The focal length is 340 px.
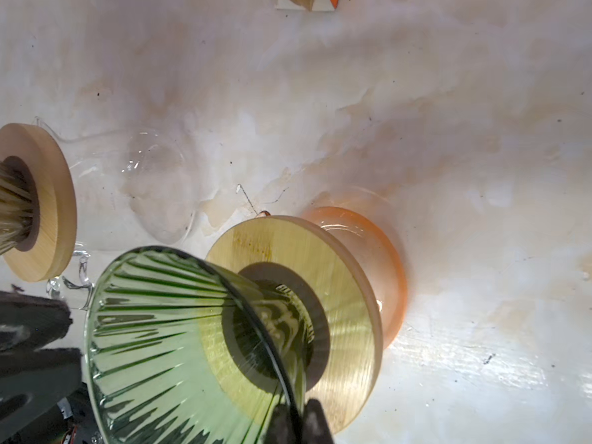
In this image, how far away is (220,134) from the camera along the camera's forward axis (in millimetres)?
291

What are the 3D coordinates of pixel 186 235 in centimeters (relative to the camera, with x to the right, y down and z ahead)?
(-10.5, 1.2, 32.4)

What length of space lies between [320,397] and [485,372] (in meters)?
0.120

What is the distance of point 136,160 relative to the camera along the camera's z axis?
351 millimetres

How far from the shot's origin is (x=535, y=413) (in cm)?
19.3

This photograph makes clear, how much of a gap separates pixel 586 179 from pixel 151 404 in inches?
9.10

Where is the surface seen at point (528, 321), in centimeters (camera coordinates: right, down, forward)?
(13.3, 5.3, 19.0)

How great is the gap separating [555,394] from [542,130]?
5.40 inches

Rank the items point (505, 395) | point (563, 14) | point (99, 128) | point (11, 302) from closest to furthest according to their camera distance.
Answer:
point (11, 302)
point (563, 14)
point (505, 395)
point (99, 128)

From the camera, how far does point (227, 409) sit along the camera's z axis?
0.146 metres

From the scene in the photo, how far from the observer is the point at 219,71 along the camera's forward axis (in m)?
0.285

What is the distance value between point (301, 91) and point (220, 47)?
87mm

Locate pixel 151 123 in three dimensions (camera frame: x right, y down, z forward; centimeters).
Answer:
(-14.2, -9.0, 33.4)

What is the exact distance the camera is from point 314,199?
0.826 ft

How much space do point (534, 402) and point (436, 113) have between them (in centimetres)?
16.8

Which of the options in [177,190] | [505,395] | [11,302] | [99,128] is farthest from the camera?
[99,128]

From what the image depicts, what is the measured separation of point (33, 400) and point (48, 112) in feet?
1.414

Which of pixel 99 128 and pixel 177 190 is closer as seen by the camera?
pixel 177 190

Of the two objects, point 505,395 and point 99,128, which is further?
point 99,128

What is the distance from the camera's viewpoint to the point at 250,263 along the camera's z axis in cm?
16.0

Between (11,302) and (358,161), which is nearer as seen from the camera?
(11,302)

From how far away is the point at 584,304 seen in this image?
177 mm

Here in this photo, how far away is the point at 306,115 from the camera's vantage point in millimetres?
249
